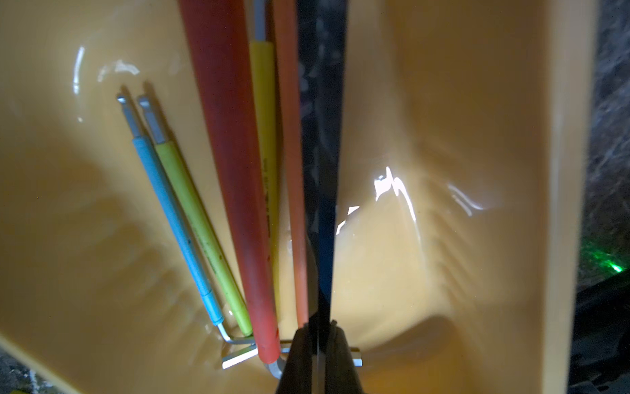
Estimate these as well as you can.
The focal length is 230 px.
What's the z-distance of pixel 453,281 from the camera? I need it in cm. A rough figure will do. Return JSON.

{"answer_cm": 12}

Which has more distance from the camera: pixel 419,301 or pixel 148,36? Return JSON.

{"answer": "pixel 419,301"}

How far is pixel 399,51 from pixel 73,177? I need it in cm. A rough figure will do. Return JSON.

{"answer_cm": 14}

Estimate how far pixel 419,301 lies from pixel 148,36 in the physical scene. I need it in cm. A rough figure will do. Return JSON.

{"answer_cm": 18}

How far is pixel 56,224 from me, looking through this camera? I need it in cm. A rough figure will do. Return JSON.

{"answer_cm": 9}

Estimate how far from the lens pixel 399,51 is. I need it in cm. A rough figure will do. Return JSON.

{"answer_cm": 9}

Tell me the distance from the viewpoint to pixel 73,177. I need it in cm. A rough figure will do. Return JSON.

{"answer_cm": 10}

